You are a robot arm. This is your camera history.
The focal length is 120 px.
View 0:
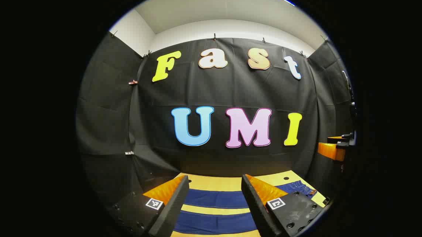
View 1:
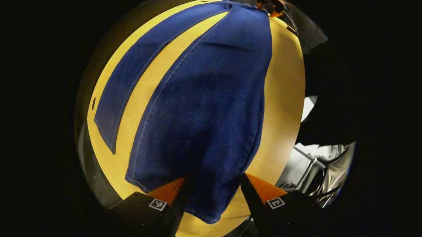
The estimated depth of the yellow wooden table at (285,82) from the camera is seventeen centimetres.
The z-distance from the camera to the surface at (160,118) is seventeen centimetres.
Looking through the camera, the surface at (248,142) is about sixteen centimetres away.
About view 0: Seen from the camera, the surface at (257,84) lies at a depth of seventy-two centimetres.
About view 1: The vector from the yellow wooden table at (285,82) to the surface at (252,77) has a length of seven centimetres.
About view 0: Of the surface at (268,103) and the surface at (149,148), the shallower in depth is the surface at (268,103).
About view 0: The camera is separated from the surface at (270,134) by seventy-three centimetres.
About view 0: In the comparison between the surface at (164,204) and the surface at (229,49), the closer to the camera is the surface at (164,204).
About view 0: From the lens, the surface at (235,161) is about eighty centimetres away.
